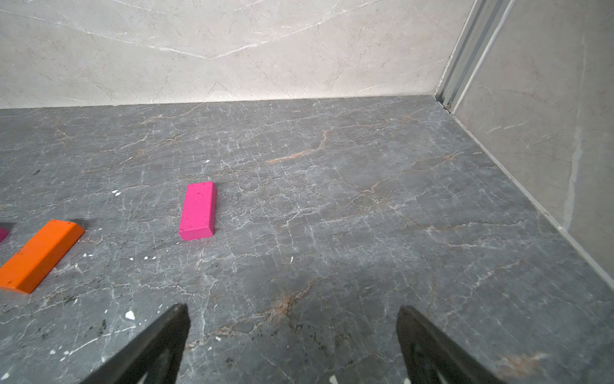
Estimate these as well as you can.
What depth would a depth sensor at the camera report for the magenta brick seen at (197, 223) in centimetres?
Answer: Roughly 20.6cm
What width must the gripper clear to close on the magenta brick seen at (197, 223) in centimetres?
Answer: Roughly 3.2cm
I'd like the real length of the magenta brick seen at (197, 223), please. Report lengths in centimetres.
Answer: Roughly 5.9cm
